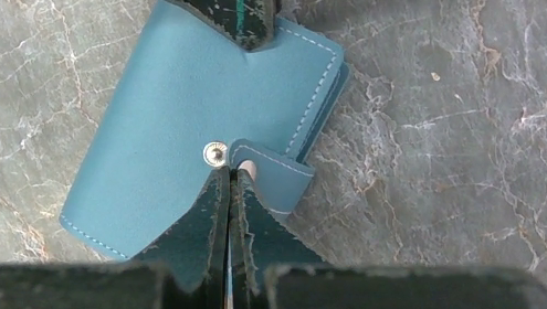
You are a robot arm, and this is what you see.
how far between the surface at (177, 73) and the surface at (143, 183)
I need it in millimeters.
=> Approx. 41 millimeters
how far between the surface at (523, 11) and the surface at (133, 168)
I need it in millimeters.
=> Approx. 158 millimeters
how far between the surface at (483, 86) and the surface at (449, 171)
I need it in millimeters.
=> Approx. 36 millimeters
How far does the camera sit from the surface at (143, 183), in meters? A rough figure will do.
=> Approx. 0.17 meters
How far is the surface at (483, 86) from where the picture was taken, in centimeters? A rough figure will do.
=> Approx. 19 centimeters
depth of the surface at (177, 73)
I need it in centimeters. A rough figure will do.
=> Approx. 16 centimeters
